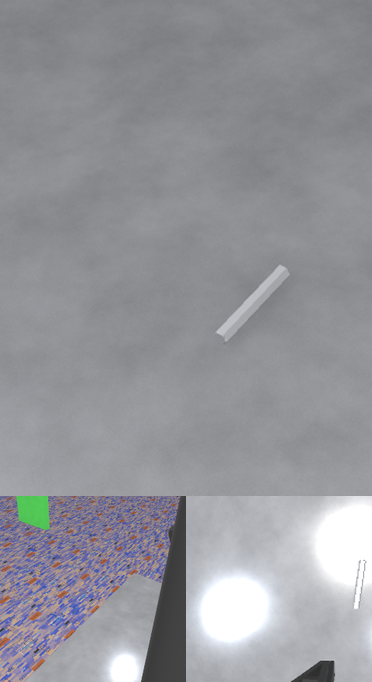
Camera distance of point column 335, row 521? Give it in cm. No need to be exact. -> 33
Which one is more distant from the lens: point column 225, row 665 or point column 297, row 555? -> point column 225, row 665
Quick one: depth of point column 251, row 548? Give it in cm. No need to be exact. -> 37
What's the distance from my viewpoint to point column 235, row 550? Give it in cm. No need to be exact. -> 38
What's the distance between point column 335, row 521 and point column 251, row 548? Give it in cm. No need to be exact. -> 12
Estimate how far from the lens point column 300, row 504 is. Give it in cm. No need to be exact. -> 34
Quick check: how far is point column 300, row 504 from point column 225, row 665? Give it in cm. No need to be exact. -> 28
